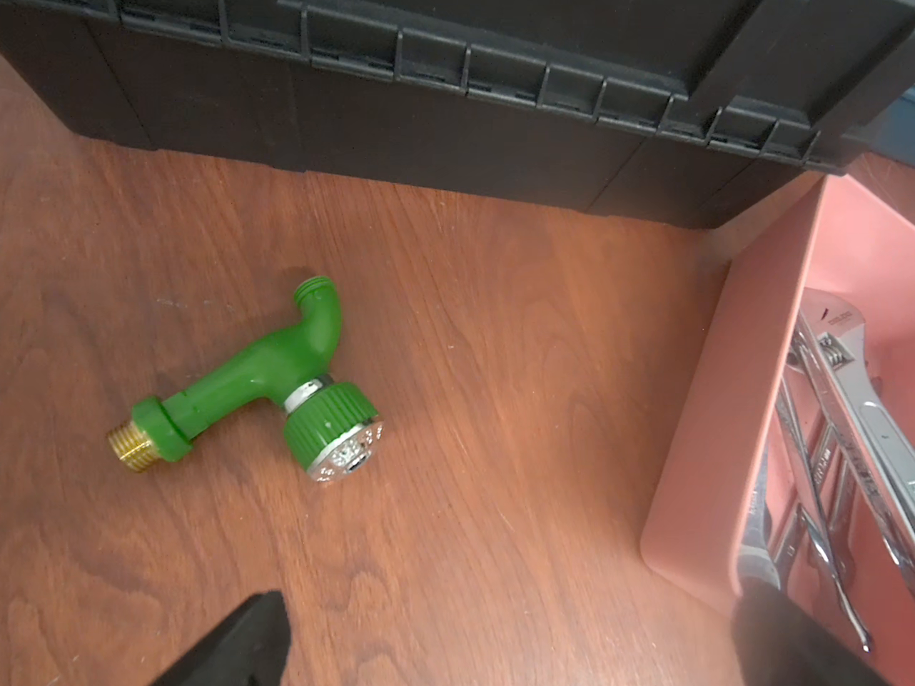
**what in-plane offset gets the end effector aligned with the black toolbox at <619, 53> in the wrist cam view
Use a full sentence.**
The horizontal and vertical correction to target the black toolbox is 4.2 centimeters right and 9.2 centimeters up.

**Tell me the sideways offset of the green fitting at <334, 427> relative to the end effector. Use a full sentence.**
The side offset from the fingertips to the green fitting at <334, 427> works out to 7.7 centimeters left.

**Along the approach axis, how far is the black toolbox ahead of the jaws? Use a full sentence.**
For the fingertips to be even with the black toolbox, the arm must advance 16.3 centimeters.

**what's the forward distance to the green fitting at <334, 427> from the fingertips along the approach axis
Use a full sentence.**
Looking down the gripper's axis, the fingertips are behind the green fitting at <334, 427> by 9.9 centimeters.

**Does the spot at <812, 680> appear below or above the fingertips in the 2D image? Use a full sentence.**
In the 2D image, the spot at <812, 680> is below the fingertips.

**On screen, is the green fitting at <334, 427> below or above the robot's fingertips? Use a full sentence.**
The green fitting at <334, 427> appears above the robot's fingertips in the frame.

